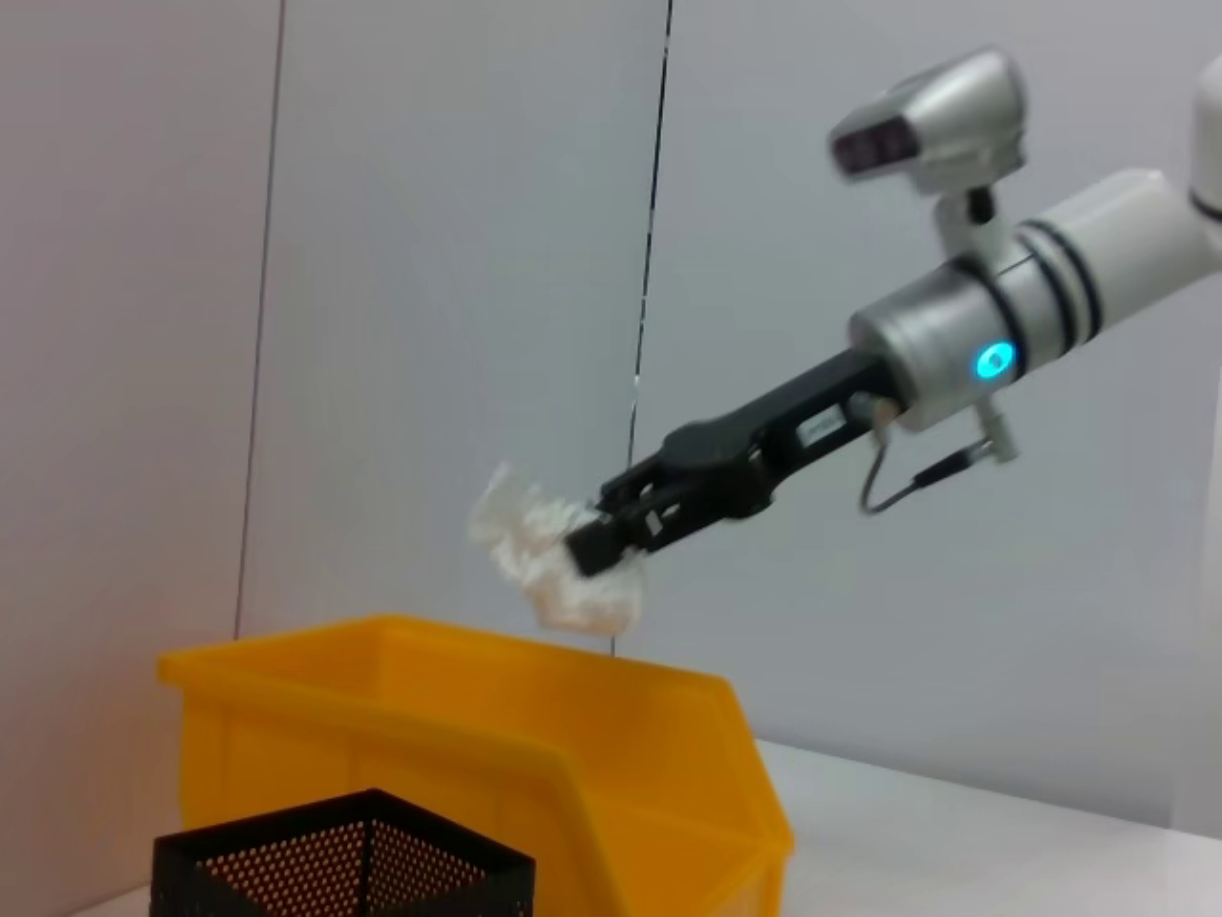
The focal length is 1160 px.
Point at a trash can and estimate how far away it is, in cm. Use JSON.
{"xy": [480, 734], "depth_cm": 38.7}
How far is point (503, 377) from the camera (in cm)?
74.7
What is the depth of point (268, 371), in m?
0.565
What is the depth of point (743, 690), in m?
0.878
